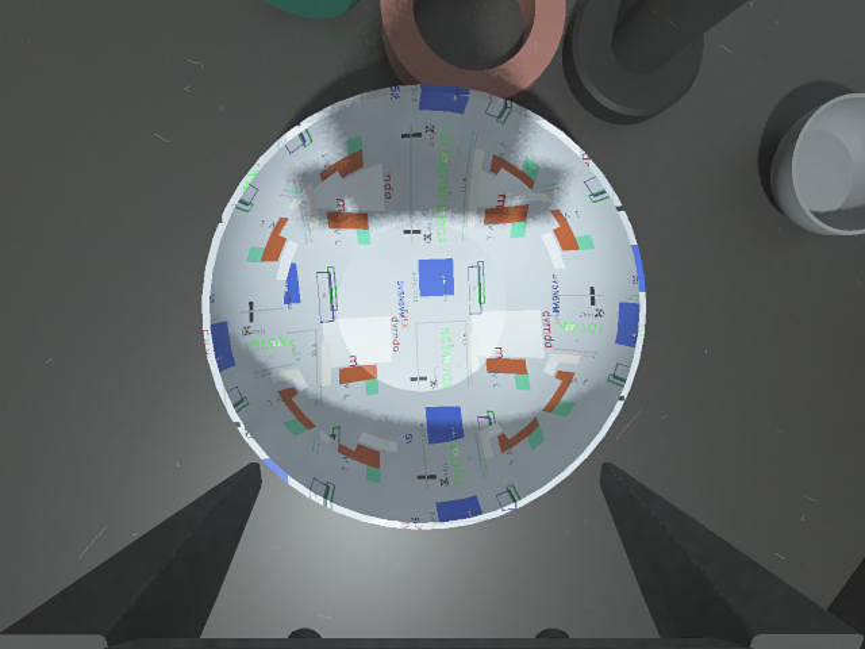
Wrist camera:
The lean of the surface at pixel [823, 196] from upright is 90°.
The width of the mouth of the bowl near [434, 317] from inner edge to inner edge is 0.218 metres.
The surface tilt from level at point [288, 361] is 49°.
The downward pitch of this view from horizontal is 82°.
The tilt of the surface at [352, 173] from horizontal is 50°.
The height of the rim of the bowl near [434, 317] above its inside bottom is 0.078 metres.
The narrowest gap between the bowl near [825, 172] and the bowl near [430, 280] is 0.144 metres.
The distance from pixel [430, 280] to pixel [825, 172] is 0.295 metres.
